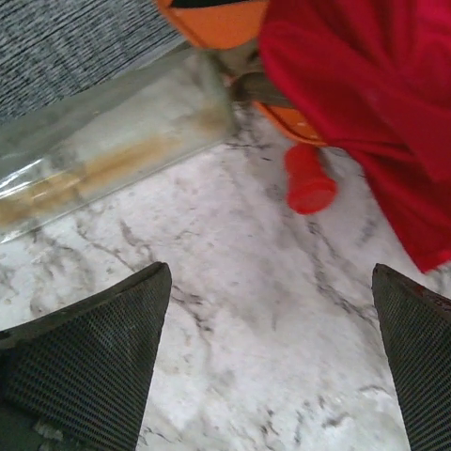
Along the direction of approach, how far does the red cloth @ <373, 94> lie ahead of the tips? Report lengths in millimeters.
About 114 mm

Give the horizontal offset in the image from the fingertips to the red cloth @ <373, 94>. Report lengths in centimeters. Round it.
Right: 6 cm

